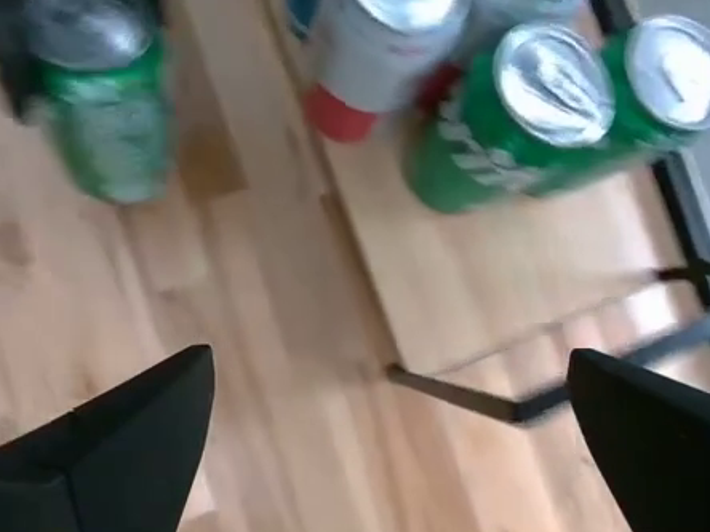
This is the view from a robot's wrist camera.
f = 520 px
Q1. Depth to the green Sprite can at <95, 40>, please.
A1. Maybe 21.1 centimeters.

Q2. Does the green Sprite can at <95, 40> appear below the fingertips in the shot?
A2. No.

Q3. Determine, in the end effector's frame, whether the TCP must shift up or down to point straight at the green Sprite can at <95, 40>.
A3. The gripper should go up.

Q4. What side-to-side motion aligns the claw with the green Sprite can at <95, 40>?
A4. I'd say 11.8 centimeters to the left.

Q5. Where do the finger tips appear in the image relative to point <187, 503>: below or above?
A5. In the image, the finger tips are above point <187, 503>.

